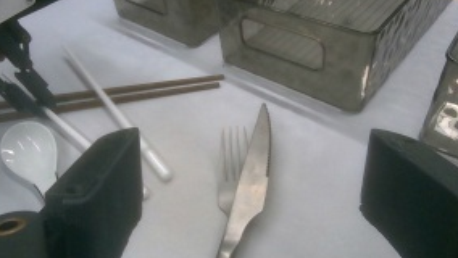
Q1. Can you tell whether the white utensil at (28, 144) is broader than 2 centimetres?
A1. Yes

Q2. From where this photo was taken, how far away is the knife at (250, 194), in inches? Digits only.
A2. 9.1

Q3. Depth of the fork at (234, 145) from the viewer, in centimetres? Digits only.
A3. 28.4

